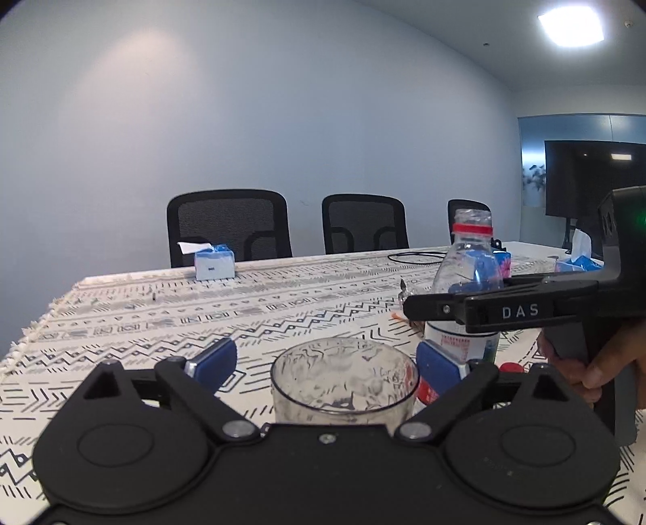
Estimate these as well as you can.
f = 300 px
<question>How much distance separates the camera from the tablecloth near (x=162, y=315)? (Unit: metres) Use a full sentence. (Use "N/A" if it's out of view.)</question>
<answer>The estimated depth of the tablecloth near (x=162, y=315) from the camera is 0.44 m.</answer>
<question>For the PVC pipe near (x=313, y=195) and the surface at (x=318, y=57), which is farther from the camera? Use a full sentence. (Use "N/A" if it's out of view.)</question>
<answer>N/A</answer>
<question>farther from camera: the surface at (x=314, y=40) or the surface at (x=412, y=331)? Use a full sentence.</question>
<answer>Comparing the surface at (x=412, y=331) and the surface at (x=314, y=40), the more distant object is the surface at (x=314, y=40).</answer>
